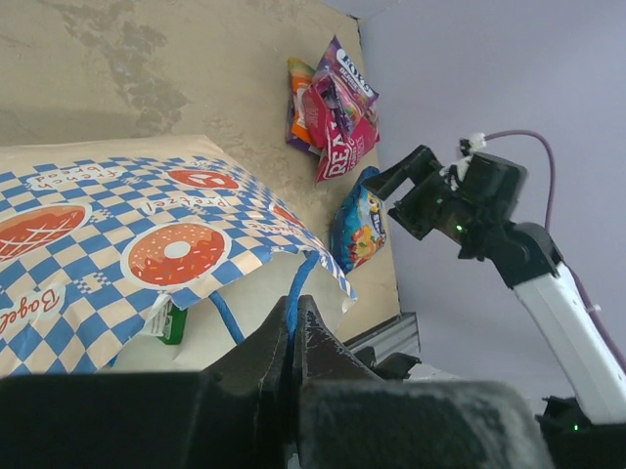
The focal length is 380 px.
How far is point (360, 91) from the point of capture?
0.671 metres

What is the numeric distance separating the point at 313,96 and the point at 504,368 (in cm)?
68.4

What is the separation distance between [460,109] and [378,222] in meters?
0.308

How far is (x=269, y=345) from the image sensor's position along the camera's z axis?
9.2 cm

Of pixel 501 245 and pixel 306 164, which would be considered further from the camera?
pixel 306 164

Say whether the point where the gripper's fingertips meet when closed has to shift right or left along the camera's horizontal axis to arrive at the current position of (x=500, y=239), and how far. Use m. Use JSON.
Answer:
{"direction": "right", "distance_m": 0.233}

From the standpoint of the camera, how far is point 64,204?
23.3 cm

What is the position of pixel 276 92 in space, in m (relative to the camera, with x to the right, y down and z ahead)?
(-0.074, -0.259, 0.675)

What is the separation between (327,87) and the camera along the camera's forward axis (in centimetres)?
59.7

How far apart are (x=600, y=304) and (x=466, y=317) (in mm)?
256

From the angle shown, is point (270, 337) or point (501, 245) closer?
point (270, 337)

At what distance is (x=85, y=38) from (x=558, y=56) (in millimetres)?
758

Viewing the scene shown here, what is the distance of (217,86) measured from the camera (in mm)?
583

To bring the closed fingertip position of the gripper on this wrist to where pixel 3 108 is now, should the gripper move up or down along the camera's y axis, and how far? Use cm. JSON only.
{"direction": "up", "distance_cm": 15.6}

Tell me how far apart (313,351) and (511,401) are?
6.0 centimetres

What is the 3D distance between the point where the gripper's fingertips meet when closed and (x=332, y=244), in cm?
57.3

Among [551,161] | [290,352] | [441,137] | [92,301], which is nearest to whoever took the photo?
[290,352]

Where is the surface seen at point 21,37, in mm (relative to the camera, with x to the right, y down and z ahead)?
(-316, -213, 400)

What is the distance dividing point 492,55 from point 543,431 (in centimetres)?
67.6

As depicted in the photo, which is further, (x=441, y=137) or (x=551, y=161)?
(x=441, y=137)

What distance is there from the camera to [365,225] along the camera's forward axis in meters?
0.714

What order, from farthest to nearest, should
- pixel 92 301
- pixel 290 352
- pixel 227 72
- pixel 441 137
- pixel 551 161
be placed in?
pixel 441 137
pixel 551 161
pixel 227 72
pixel 92 301
pixel 290 352

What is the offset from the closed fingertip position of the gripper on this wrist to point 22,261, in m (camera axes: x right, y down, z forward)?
(-0.146, -0.013, 0.047)

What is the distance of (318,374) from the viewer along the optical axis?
1.30 inches

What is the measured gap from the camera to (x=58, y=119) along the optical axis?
41.8 centimetres

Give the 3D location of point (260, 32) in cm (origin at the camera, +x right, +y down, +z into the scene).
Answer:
(-10.1, -35.9, 66.1)

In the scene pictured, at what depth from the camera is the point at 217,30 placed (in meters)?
0.593
